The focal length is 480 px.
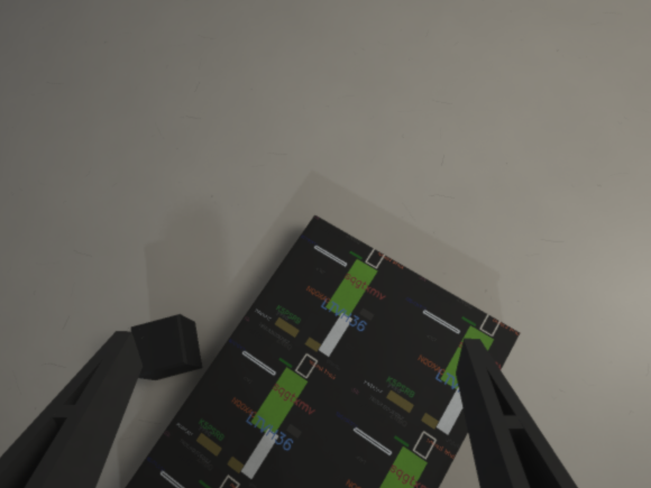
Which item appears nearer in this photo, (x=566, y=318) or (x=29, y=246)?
(x=566, y=318)

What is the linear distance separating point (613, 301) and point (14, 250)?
0.345 meters

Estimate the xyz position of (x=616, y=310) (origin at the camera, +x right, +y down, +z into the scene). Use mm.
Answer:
(153, 35, 249)

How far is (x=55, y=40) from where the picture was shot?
0.342m

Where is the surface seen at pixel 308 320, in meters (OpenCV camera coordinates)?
(-0.009, 0.039, 0.244)

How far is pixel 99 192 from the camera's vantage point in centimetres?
29.8

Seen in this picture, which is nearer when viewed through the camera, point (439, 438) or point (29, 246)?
point (439, 438)

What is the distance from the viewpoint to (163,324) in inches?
9.44

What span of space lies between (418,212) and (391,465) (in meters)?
0.135

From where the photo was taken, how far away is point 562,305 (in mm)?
252

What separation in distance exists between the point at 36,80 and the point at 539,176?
0.339m

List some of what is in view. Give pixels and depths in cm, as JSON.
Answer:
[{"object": "block", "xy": [167, 347], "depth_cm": 23.6}, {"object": "book", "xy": [323, 394], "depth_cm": 23.1}]

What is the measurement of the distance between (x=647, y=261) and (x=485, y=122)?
0.119 metres

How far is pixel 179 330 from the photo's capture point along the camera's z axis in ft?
0.782

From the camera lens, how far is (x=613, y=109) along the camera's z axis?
0.946 ft

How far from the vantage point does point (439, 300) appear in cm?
24.2

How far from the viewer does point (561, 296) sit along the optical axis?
254 mm
